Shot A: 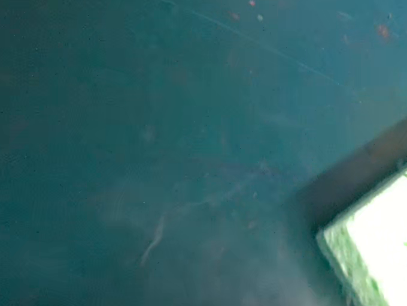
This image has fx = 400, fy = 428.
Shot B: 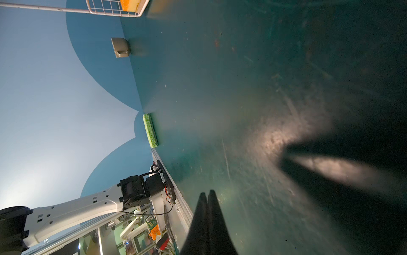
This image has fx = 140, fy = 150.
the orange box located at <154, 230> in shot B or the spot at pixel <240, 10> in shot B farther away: the orange box located at <154, 230> in shot B
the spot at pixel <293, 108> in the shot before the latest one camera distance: 13.1 centimeters
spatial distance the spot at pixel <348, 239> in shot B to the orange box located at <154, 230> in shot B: 104.6 centimeters
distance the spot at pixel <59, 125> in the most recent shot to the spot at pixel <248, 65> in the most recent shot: 82.8 centimeters
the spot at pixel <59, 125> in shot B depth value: 60.6 centimeters
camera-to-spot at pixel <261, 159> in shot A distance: 12.4 centimeters
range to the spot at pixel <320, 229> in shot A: 12.1 centimeters
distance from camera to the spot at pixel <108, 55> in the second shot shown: 64.9 centimeters
